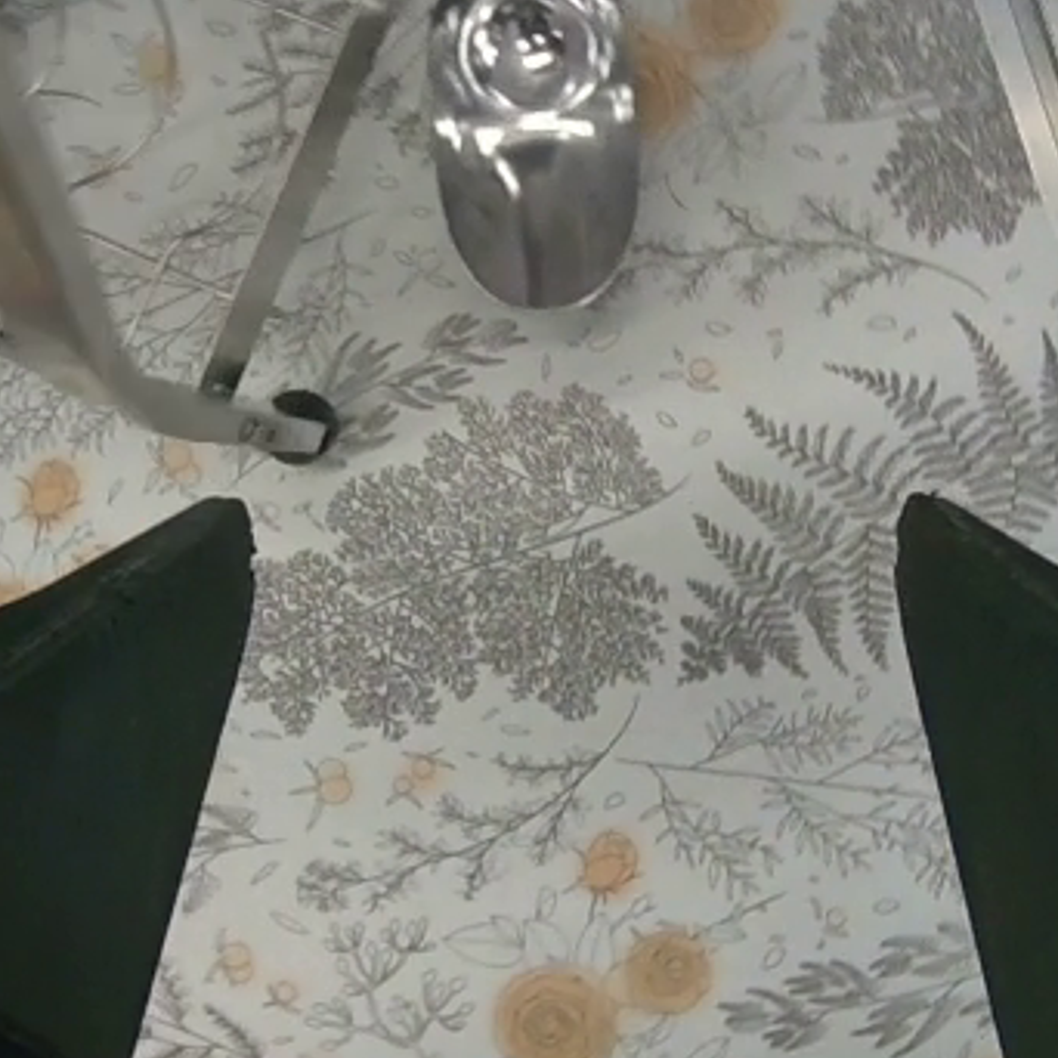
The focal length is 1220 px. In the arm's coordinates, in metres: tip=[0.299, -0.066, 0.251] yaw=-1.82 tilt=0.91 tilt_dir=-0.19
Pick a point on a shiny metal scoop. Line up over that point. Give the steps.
Shiny metal scoop: at (527, 47)
Spot straight below the gripper: (642, 455)
Error right in the picture: about -0.032 m
Error up in the picture: about 0.118 m
Picture right, in the arm's axes = (cos(yaw), sin(yaw)) = (cos(-1.82), sin(-1.82)) = (-0.247, -0.969)
Picture up, in the arm's axes = (-sin(yaw), cos(yaw)) = (0.969, -0.247)
Move = error right * picture right + error up * picture up = -0.032 * (-0.247, -0.969) + 0.118 * (0.969, -0.247) = (0.122, 0.002) m
Target = tip + move = (0.299, -0.066) + (0.122, 0.002) = (0.421, -0.064) m
Length of the move = sqrt(0.122^2 + 0.002^2) = 0.122 m
Already lined up (within 0.02 m)? 0.122 >= 0.02, so no
